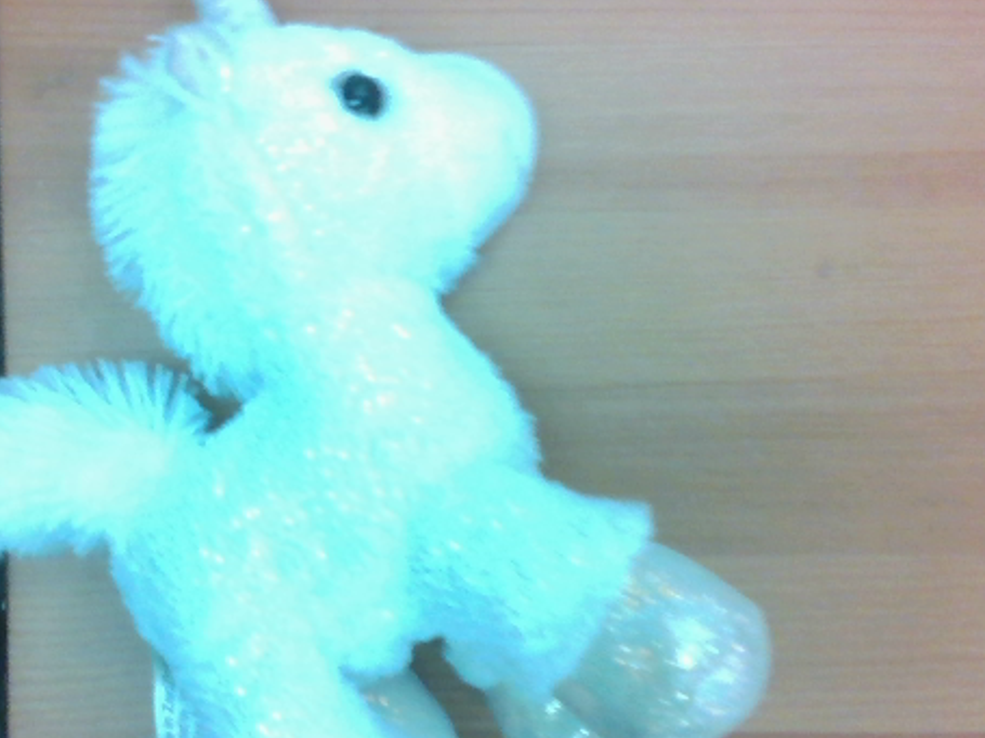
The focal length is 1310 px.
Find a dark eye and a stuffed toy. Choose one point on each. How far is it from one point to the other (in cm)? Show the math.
Dark eye: at (358, 91), depth ≈ 28.0 cm
Stuffed toy: at (301, 180), depth ≈ 27.5 cm
Offset across the image ≈ 2.3 cm
Depth offset = 28.0 - 27.5 = 0.5 cm
Straight-line distance = sqrt(offset across the image^2 + depth offset^2) = sqrt(2.3^2 + 0.5^2) = 2.4 cm
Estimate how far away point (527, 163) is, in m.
0.301
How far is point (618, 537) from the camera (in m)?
0.249
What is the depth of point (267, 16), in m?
0.305
